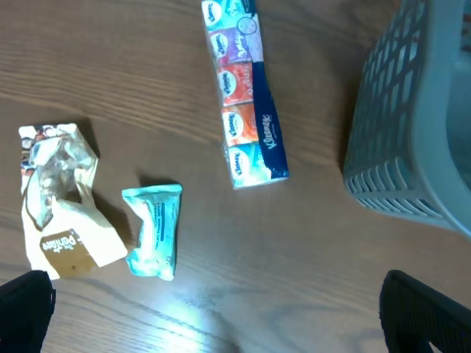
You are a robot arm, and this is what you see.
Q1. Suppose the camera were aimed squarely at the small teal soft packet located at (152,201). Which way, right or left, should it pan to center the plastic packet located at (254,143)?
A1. right

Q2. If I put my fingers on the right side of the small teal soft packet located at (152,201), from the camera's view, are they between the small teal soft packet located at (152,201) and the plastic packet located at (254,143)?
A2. yes

